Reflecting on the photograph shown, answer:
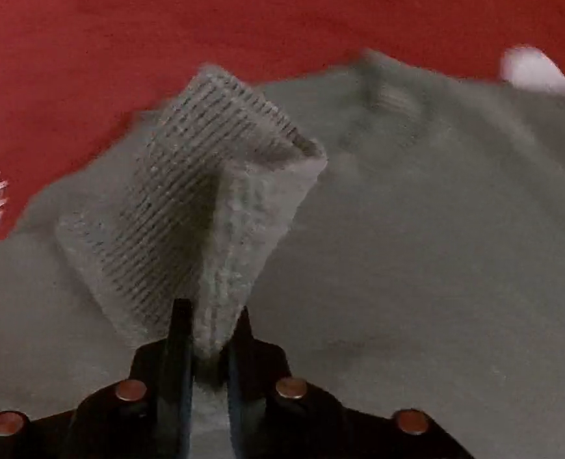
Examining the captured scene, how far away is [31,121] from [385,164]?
268 millimetres

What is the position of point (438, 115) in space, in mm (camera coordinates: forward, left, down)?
(168, -73, -50)

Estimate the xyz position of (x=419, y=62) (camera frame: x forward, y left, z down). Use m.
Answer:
(0.180, -0.071, -0.080)

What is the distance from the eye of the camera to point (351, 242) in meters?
0.154

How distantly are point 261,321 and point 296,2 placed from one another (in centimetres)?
15.0

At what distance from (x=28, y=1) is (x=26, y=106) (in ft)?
0.364

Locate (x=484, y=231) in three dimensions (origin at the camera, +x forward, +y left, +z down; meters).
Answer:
(0.145, -0.081, 0.002)

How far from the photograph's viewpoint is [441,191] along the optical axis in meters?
0.156

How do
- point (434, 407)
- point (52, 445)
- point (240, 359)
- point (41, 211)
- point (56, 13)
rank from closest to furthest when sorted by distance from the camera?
1. point (52, 445)
2. point (240, 359)
3. point (434, 407)
4. point (56, 13)
5. point (41, 211)

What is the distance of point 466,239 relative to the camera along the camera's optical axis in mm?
146

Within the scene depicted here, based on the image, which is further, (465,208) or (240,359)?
(465,208)

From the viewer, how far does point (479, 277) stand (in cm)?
13.9

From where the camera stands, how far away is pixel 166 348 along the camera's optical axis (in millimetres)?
92

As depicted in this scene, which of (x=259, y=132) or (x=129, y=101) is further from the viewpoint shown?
(x=129, y=101)

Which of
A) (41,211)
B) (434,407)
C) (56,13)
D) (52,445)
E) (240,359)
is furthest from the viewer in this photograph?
(41,211)

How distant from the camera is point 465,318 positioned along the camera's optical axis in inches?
5.33

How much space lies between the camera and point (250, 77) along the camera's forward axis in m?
0.210

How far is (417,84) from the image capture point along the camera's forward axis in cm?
17.3

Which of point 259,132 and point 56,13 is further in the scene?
point 56,13

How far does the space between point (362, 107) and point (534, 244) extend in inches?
3.90

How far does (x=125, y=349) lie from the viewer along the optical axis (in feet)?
0.528

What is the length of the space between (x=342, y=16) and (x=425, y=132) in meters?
0.073

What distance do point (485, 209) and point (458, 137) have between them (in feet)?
0.114
